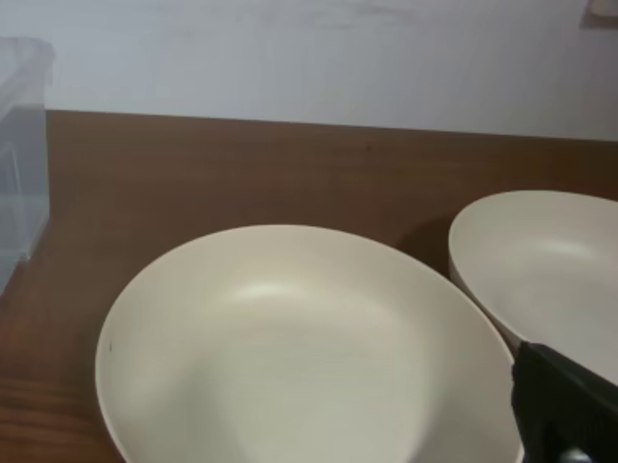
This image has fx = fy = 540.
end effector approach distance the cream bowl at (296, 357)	6.8 inches
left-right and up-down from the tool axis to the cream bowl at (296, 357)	1.5 inches right / 6.1 inches down
